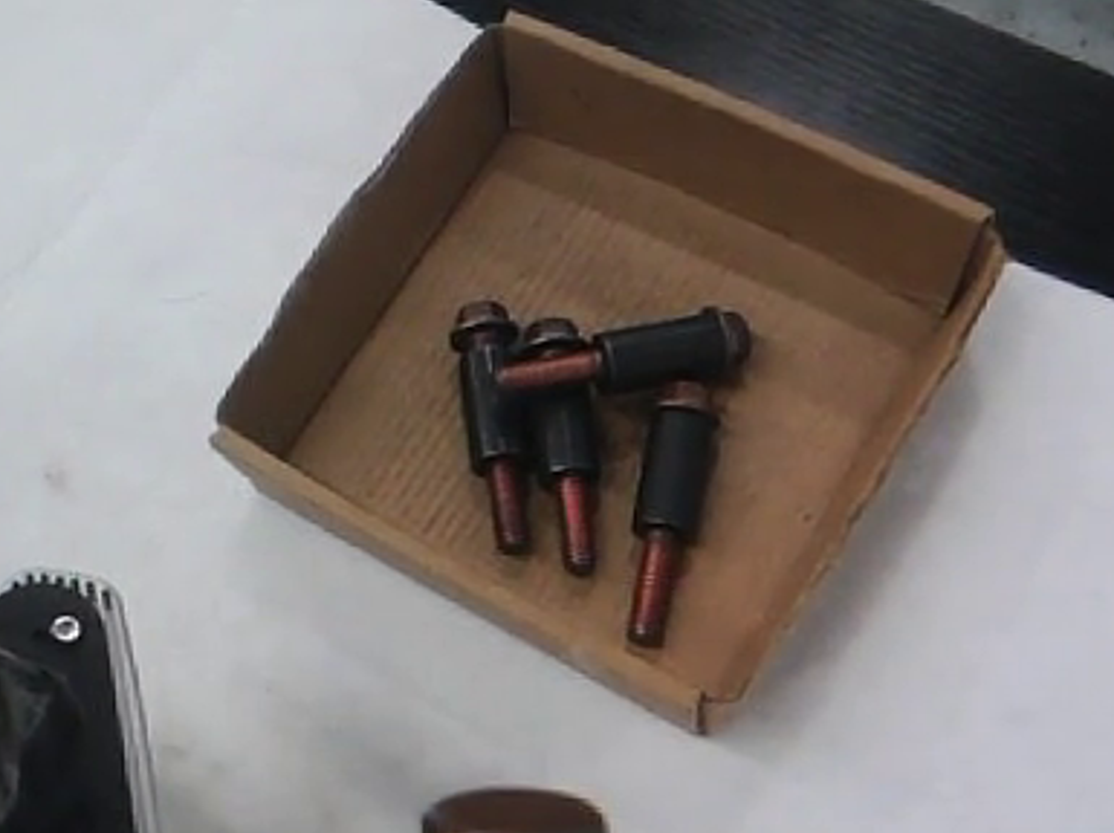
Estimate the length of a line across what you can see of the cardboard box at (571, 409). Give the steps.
Real size ≈ 16.0 cm
Opposite edges: (463, 602), (745, 104)
Apparent size = √((745 - 463)² + (602 - 104)²) = 572 px
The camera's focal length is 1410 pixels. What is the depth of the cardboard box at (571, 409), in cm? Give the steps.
Distance = focal length · real size / apparent size = 1410 · 16.0 / 572 = 39.4 cm
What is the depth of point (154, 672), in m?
0.404
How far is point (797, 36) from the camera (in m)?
0.444
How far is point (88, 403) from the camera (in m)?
0.432
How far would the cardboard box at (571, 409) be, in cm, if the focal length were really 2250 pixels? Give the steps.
Distance = focal length · real size / apparent size = 2250 · 16.0 / 572 = 62.9 cm
